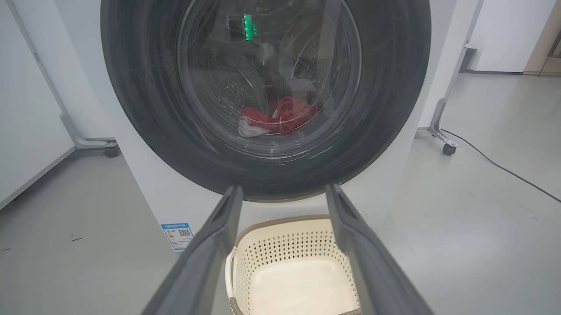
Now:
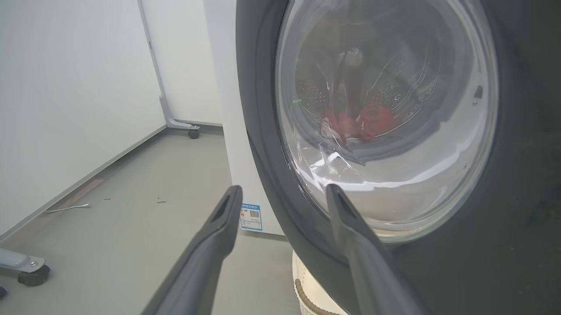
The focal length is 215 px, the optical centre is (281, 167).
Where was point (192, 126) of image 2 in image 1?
[107, 143]
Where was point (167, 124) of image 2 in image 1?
[76, 145]
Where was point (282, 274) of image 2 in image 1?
[227, 288]
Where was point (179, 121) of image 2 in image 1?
[90, 140]
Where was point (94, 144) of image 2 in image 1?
out of view
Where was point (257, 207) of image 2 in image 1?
[186, 225]
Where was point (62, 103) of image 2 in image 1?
out of view
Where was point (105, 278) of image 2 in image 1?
out of view
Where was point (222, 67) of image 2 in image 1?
[98, 74]
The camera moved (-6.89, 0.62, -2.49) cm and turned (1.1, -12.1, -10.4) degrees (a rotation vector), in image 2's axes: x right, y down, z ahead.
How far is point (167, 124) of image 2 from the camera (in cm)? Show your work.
Same point in image 1: (76, 145)
Lens distortion: too large to triangulate
Depth ≈ 113.5 cm
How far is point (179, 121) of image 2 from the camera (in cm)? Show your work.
Same point in image 1: (90, 140)
Lens distortion: too large to triangulate
Depth ≈ 116.0 cm
